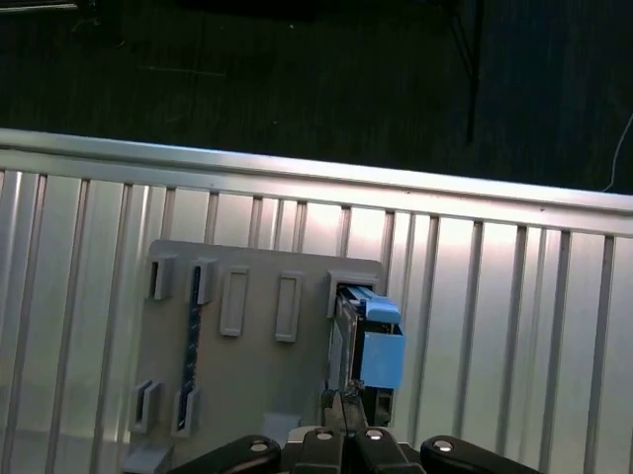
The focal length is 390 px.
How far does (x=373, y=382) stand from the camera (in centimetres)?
19.0

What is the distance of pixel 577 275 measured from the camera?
34.8cm

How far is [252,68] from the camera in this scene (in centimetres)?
116.3

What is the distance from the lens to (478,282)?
1.146ft

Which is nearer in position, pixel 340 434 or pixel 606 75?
pixel 340 434

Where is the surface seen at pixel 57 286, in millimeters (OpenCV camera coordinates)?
(-230, 40, 347)

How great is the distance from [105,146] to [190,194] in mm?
89

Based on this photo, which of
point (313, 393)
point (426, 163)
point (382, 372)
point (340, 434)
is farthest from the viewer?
point (426, 163)

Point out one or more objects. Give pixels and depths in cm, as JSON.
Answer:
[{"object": "disk", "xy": [358, 342], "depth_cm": 19.6}, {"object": "grey holder", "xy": [256, 379], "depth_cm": 33.7}]

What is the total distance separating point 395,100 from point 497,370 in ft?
3.214

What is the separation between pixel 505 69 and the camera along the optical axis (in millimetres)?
1180

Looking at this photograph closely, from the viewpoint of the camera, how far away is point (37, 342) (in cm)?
34.6

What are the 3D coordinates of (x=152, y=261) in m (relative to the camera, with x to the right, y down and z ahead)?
(-0.132, 0.015, 0.318)

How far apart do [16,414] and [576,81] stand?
150.8 cm

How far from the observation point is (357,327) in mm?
195

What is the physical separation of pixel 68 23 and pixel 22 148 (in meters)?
1.108

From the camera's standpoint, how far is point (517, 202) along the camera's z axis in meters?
0.350

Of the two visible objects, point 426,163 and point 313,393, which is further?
point 426,163
